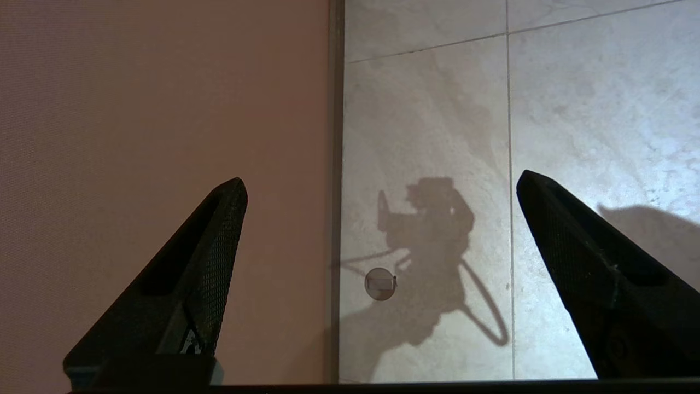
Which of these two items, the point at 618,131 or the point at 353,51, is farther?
the point at 353,51

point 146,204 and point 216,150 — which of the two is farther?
point 216,150

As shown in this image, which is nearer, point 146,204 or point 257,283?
point 146,204

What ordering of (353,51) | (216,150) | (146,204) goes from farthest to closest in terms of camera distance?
(353,51) > (216,150) > (146,204)

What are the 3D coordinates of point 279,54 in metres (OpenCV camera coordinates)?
(-0.114, -0.230, 0.564)

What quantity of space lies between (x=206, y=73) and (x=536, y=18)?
52.7 cm

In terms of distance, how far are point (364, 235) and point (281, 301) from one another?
8.50 inches

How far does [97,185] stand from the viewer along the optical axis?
30.8 cm

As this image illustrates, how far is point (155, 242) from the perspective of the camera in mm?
358

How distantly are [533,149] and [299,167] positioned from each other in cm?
38.3

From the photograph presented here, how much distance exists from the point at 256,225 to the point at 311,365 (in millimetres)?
293

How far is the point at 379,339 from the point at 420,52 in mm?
548

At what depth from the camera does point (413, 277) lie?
0.653 m

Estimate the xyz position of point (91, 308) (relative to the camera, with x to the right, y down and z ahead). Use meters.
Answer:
(-0.221, 0.092, 0.300)

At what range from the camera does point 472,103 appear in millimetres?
621

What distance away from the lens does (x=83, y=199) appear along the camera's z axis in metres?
0.297

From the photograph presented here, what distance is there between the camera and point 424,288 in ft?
2.112

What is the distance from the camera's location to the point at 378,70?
70.7cm

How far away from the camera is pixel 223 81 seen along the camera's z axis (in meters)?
0.451

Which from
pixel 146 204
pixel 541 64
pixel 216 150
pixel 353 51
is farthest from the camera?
pixel 353 51

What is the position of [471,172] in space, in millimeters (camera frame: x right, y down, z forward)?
(206, -48, 613)

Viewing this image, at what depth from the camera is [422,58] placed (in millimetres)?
669

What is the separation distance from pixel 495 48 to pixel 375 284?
0.472 metres
